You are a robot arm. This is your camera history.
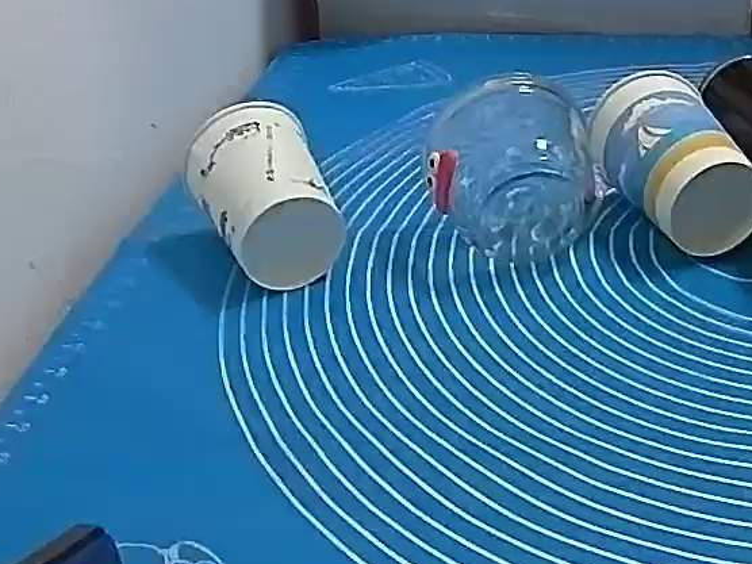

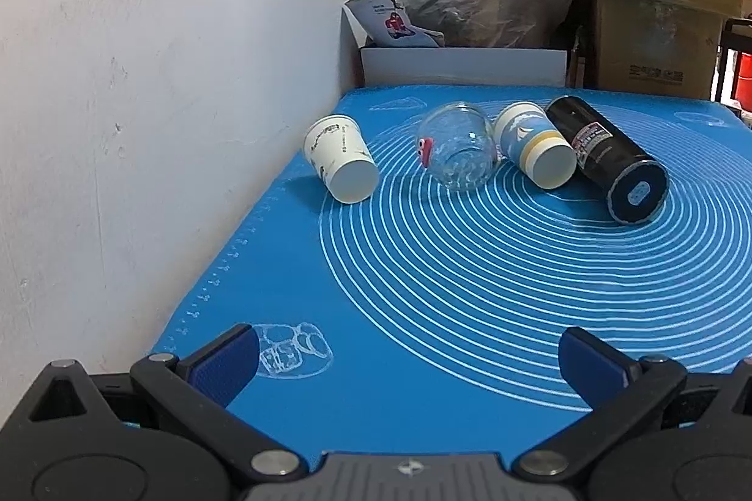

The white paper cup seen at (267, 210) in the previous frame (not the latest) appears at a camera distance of 44 centimetres.
